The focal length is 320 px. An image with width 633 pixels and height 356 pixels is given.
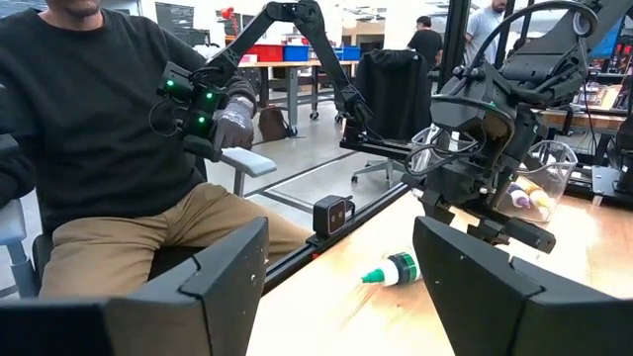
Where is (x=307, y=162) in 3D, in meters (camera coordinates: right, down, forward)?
(-0.079, -0.139, 3.267)

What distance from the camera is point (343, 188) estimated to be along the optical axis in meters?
2.678

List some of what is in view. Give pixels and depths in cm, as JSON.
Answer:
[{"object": "person", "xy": [109, 129], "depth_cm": 63.5}]

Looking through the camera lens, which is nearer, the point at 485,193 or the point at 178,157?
the point at 485,193

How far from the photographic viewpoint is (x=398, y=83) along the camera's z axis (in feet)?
8.013

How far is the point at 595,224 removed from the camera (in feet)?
1.673

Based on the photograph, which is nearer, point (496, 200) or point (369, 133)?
point (496, 200)

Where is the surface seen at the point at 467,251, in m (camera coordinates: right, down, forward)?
(0.037, 0.018, 0.077)

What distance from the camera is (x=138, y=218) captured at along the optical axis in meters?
0.707

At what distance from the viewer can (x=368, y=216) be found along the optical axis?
0.530 meters

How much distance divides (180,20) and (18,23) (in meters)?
3.462

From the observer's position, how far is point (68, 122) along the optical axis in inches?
23.09

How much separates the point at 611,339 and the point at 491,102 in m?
0.304

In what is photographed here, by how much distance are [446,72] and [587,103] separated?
1.473 metres

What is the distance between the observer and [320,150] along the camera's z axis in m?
3.687

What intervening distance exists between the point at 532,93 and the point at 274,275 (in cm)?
33.7

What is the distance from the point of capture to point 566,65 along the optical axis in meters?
0.326

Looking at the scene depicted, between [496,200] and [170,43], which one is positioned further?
[170,43]
